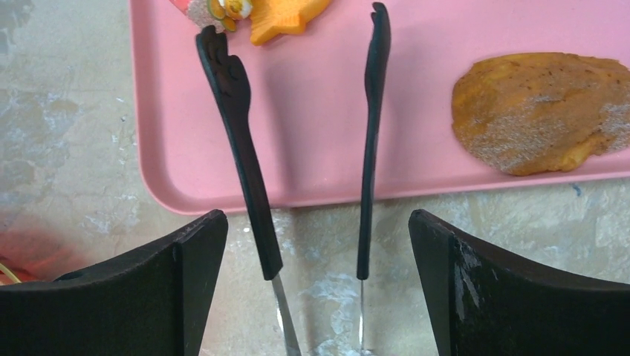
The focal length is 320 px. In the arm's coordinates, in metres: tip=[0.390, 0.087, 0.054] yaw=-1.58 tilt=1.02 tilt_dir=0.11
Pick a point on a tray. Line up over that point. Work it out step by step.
Tray: pixel (312, 179)
Spot straight below the gripper: (330, 216)
Error right in the image: about -0.010 m
Error up in the image: about 0.022 m
Image right, in the arm's axes = (cos(yaw), sin(yaw)) = (cos(-1.58), sin(-1.58)) = (-0.009, -1.000)
Image up, in the arm's axes = (-sin(yaw), cos(yaw)) = (1.000, -0.009)
Move = error right * image right + error up * image up = -0.010 * (-0.009, -1.000) + 0.022 * (1.000, -0.009) = (0.022, 0.010) m
New position = tip + move = (0.390, 0.087) + (0.022, 0.010) = (0.412, 0.097) m
Distance to move = sqrt(0.022^2 + 0.010^2) = 0.024 m
Lined up before the move (within 0.02 m)? 0.024 >= 0.02, so no
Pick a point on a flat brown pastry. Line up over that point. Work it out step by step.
Flat brown pastry: pixel (542, 111)
Spot straight below the gripper: (330, 216)
Error right in the image: about 0.104 m
Error up in the image: about 0.048 m
Image right, in the arm's axes = (cos(yaw), sin(yaw)) = (cos(-1.58), sin(-1.58)) = (-0.009, -1.000)
Image up, in the arm's axes = (-sin(yaw), cos(yaw)) = (1.000, -0.009)
Move = error right * image right + error up * image up = 0.104 * (-0.009, -1.000) + 0.048 * (1.000, -0.009) = (0.047, -0.104) m
New position = tip + move = (0.390, 0.087) + (0.047, -0.104) = (0.437, -0.017) m
Distance to move = sqrt(0.047^2 + (-0.104)^2) = 0.114 m
Lined up before the move (within 0.02 m)? 0.114 >= 0.02, so no
